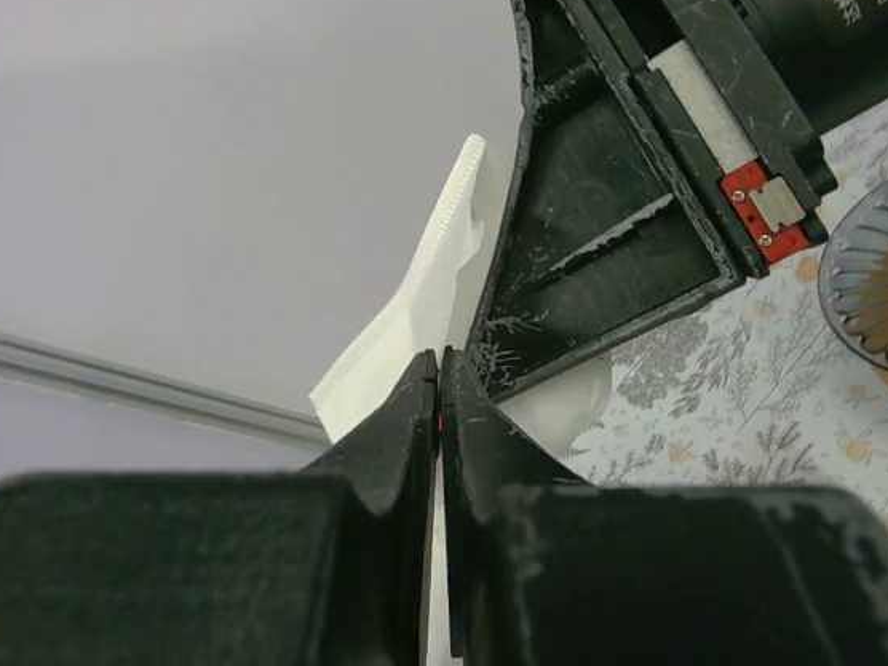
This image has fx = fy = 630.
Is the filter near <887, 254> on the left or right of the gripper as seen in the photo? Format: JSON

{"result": "right"}

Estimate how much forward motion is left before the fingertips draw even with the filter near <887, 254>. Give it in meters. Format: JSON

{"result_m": 0.143}

